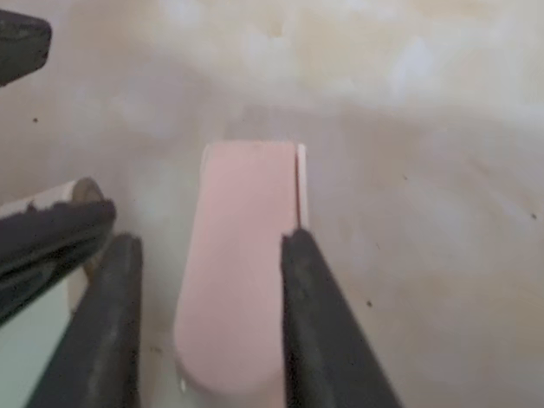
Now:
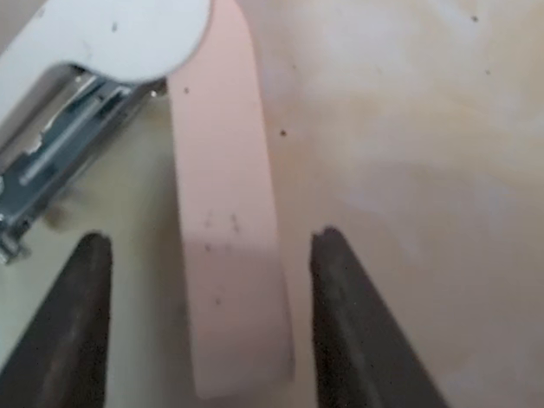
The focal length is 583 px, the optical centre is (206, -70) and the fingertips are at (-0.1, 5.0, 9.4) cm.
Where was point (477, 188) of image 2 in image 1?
[538, 371]
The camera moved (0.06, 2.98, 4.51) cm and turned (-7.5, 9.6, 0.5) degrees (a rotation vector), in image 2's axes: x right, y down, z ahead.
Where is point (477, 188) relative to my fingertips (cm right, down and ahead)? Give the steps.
Same point in image 1: (538, 371)
Lens distortion: small
With the camera's turn undone = (538, 371) rotated by (7.5, -9.6, -0.5) degrees = (402, 234)
Shift in x = 402 - 477 = -75 px
Pixels from centre = 402 - 206 = 196 px
Depth = (focal length * move right - pixels from centre * move ahead) / shift = (583 * 0.06 - 196 * 4.51) / (-75) = (34.98 - 883.96) / (-75) = -848.98 / (-75) = 11.3 cm
Right of the camera: about 5.3 cm
Down from the camera: about 4.7 cm
From the fingertips = (right, down, depth) - fingertips = (5.3, 4.7, 11.3) - (-0.1, 5.0, 9.4) = (5.4, -0.3, 1.9) cm
Is that point where the fingertips would close? no
